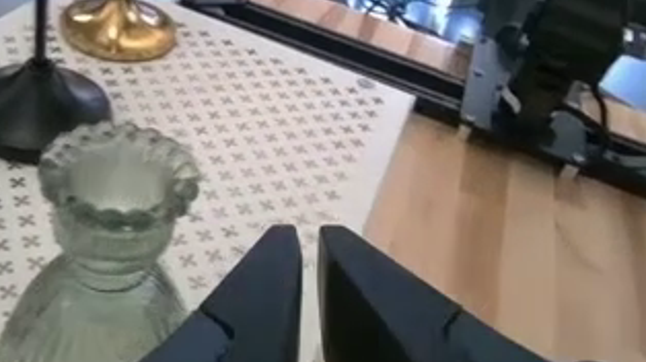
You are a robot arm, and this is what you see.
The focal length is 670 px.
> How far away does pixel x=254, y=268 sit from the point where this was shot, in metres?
approximately 0.088 m
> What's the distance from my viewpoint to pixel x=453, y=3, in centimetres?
approximately 282.9 cm
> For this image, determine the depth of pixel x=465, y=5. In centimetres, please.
approximately 283.7 cm
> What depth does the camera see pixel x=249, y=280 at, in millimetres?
approximately 84 mm
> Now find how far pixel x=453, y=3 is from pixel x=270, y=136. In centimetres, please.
approximately 264.5 cm
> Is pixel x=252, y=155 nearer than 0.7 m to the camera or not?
yes
